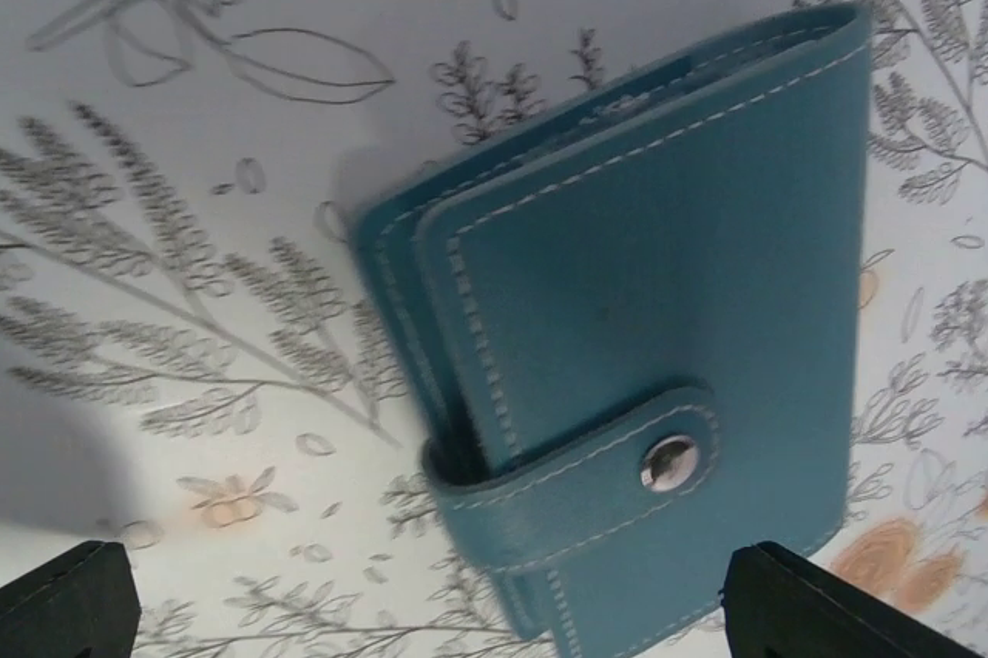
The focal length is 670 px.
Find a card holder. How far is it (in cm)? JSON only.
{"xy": [610, 267], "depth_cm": 8.7}
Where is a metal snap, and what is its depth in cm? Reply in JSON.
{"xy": [669, 467], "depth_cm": 10.4}
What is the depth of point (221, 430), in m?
0.102
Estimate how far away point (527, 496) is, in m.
0.099
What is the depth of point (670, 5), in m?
0.096
